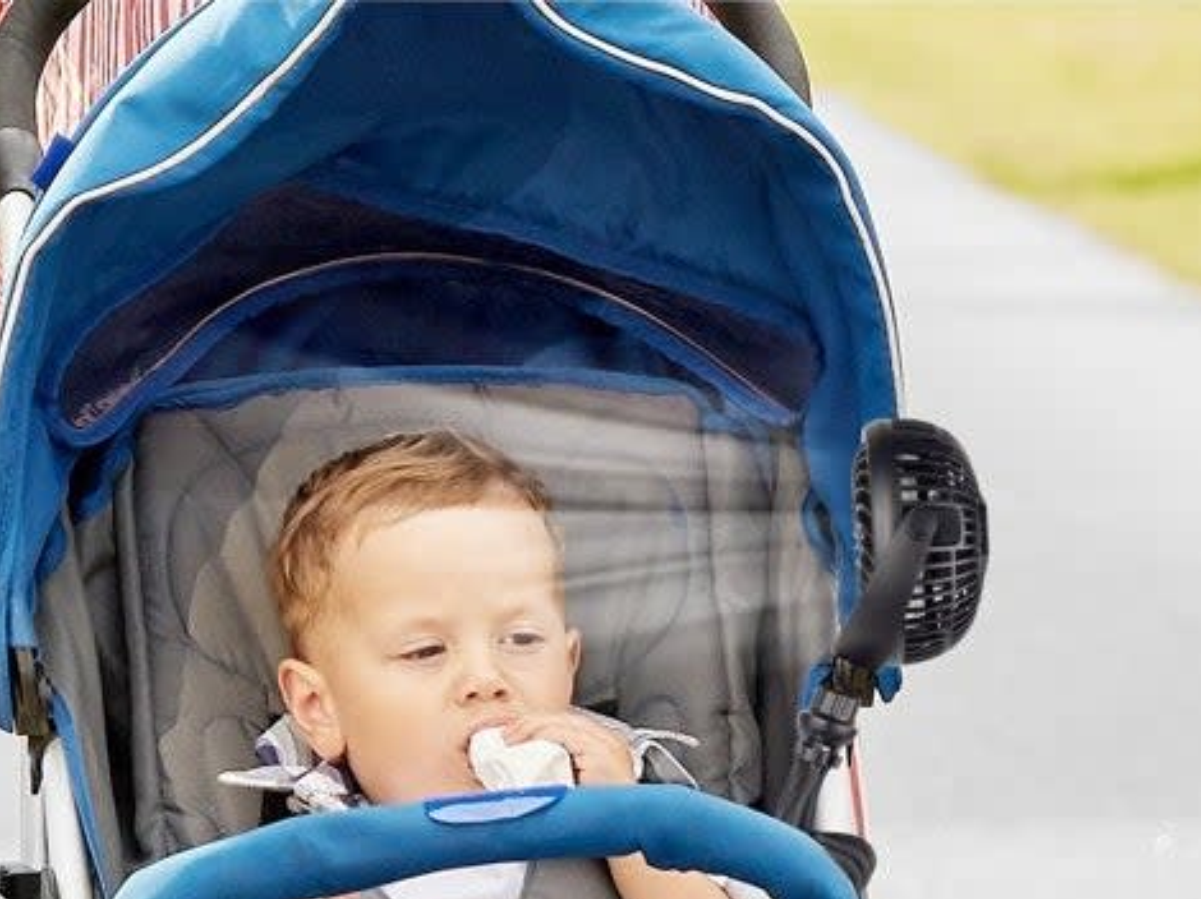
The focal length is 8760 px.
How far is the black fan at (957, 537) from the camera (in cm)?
816.9
